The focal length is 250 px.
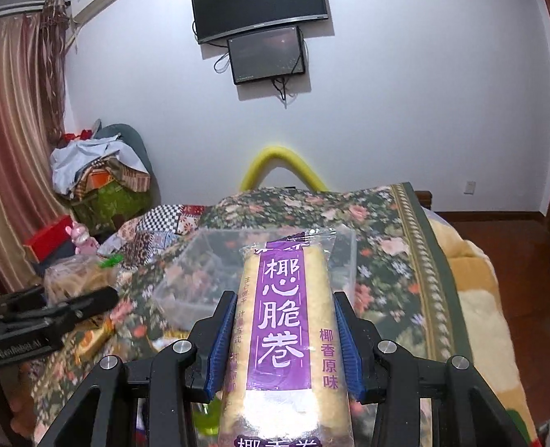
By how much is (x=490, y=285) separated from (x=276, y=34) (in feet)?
4.456

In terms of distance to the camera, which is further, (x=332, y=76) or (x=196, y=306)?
(x=332, y=76)

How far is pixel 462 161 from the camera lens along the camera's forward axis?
123.2 centimetres

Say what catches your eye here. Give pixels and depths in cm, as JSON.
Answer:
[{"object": "long purple-labelled roll pack", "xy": [285, 335], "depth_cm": 8.6}, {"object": "bin", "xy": [191, 277], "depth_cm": 37.2}]

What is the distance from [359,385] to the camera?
0.200ft

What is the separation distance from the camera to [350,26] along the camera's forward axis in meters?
1.007

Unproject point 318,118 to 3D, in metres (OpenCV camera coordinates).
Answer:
(0.237, -0.587, 1.319)

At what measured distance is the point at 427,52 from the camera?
3.177 ft

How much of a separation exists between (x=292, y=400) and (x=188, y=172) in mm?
1714

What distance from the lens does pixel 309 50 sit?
3.690 feet

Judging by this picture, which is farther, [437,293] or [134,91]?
[134,91]

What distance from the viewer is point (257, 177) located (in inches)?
60.79

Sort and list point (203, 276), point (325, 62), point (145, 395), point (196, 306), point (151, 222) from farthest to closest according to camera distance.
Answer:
point (325, 62)
point (151, 222)
point (203, 276)
point (196, 306)
point (145, 395)

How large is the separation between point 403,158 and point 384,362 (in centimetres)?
151.6

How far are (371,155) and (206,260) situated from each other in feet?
4.101

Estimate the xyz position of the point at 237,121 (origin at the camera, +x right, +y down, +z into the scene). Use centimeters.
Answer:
(-22.0, -60.4, 140.1)

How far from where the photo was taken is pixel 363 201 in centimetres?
59.1

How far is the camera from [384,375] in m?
0.062
